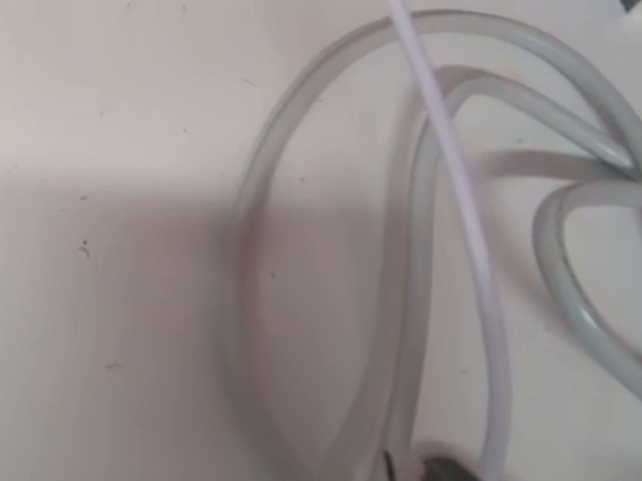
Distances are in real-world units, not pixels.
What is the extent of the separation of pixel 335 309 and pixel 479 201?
6.0cm

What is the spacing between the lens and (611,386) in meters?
0.231

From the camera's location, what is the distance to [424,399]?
0.210 m

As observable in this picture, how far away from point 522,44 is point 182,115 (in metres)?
0.126

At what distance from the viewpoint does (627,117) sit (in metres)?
0.259

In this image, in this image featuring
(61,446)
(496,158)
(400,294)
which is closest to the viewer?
(61,446)

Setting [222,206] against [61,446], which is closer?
[61,446]

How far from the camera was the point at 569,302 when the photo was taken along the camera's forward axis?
228mm

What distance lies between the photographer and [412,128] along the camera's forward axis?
0.242 metres

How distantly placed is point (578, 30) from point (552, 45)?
2.2cm

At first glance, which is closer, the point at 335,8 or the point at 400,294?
the point at 400,294

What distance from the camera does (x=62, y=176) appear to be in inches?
7.79

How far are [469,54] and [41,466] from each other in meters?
0.192

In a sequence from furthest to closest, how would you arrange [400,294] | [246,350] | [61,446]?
[400,294] → [246,350] → [61,446]

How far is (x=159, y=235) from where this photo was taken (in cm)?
20.3

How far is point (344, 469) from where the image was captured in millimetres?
198

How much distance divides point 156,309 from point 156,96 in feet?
0.224

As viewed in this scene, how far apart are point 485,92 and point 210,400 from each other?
5.20 inches

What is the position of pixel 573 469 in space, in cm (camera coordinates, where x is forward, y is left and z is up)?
(21.9, -6.0, -5.4)

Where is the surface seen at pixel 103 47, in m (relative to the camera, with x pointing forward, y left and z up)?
(0.217, 0.074, 0.062)

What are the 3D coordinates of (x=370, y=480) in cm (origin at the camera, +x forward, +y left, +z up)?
(19.9, -0.9, -5.7)

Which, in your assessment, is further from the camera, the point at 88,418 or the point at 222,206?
the point at 222,206

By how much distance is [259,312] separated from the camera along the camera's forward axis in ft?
0.670
